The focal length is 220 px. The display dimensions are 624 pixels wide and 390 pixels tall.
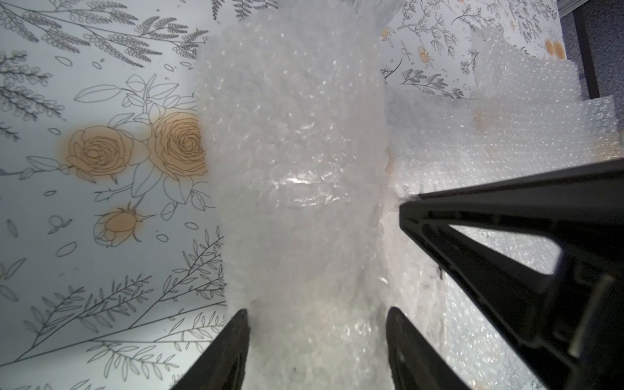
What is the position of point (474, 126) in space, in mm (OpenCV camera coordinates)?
(187, -74, 257)

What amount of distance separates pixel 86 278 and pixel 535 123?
46.8 cm

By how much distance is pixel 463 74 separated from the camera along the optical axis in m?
0.27

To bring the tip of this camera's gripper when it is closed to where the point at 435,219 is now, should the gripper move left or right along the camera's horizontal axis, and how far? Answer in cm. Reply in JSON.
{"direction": "right", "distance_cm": 5.4}

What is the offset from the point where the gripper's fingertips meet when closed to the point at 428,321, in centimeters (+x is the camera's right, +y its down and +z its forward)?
(10.2, 5.7, 10.2)

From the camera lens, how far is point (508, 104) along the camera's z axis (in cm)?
28.6

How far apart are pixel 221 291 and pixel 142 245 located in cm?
5.0

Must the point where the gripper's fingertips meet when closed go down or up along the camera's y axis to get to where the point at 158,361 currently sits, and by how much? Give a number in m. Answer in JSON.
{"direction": "down", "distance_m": 0.034}

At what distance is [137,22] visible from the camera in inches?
5.23

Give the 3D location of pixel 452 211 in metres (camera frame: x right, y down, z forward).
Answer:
(0.057, 0.007, 0.092)

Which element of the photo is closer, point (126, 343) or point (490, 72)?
point (126, 343)

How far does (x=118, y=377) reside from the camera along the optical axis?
0.11 m

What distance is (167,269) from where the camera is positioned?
12.4 centimetres

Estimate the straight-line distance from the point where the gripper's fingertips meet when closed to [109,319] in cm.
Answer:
10.7

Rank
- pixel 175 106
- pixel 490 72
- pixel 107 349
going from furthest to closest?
pixel 490 72 > pixel 175 106 > pixel 107 349

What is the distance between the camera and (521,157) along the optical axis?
0.28 metres

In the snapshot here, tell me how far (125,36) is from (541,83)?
479 mm

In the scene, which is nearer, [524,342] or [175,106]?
[524,342]

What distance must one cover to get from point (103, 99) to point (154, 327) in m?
0.12

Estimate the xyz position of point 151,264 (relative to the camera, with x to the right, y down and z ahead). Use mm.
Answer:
(-91, 36, 121)

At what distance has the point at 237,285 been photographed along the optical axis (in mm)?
134

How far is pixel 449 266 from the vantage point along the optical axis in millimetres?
102

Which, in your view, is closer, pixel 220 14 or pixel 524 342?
pixel 524 342

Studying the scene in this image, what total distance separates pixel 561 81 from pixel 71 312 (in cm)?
56.3

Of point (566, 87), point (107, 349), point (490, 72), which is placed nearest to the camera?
point (107, 349)

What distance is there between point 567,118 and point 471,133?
183mm

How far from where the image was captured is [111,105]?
0.402 ft
